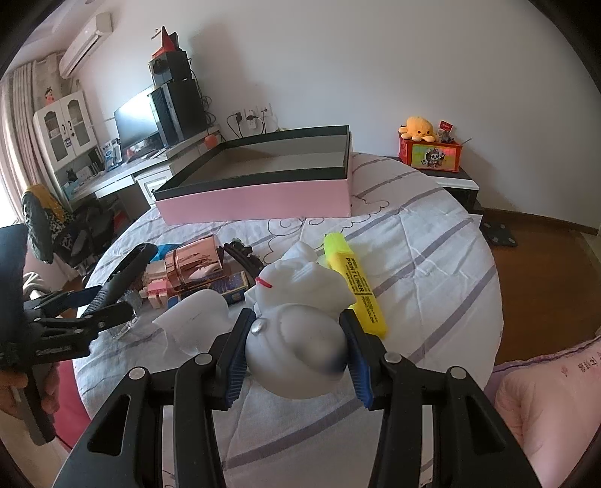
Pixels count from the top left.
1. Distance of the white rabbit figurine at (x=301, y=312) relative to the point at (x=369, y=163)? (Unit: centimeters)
It's about 33.7 centimeters.
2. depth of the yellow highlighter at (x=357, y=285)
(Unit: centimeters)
Estimated at 15.9 centimeters.
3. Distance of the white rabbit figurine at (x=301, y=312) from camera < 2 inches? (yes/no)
no
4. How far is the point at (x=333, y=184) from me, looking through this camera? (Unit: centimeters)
Estimated at 22.6 centimeters.
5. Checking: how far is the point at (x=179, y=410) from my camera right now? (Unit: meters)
Its depth is about 0.047 meters.
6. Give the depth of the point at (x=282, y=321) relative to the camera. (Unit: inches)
About 3.4 inches.
